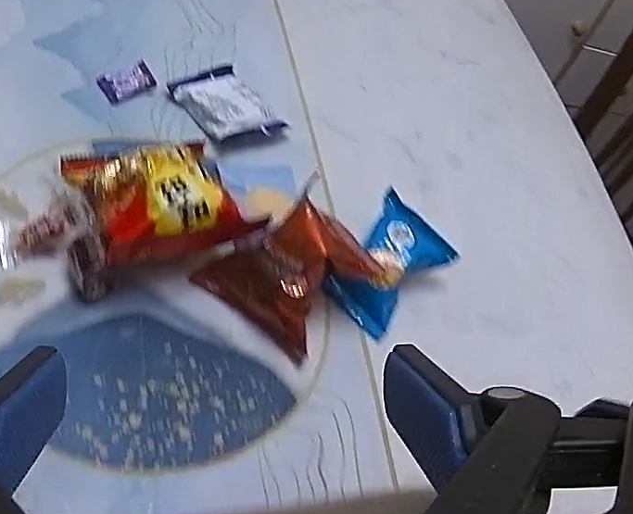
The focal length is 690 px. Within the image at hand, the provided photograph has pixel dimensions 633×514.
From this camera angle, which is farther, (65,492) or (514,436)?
(65,492)

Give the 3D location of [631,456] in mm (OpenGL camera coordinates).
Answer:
(42, -27, -82)

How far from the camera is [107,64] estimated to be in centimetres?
53.1

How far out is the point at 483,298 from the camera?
0.524 meters

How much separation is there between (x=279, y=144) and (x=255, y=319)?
0.160 metres

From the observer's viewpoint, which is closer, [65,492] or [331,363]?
[65,492]

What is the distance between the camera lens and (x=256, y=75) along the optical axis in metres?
0.582

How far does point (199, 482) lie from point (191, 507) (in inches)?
0.62

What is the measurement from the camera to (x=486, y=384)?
18.92 inches

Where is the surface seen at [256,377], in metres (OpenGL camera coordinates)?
(-0.036, -0.075, -0.425)

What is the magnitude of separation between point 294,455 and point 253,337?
81 mm

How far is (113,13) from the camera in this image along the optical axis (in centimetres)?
56.9

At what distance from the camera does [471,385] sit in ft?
1.561

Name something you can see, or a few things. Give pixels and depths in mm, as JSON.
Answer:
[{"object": "small purple packet", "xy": [128, 83], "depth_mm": 516}, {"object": "brown-red bag", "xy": [281, 284], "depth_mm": 416}, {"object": "blue packet", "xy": [396, 261], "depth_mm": 467}, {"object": "red-and-yellow bag", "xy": [160, 206], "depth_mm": 395}]

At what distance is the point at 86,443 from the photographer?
364 mm

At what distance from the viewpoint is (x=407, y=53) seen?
676mm

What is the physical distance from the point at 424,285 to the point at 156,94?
0.257m

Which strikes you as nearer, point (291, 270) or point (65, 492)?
point (65, 492)
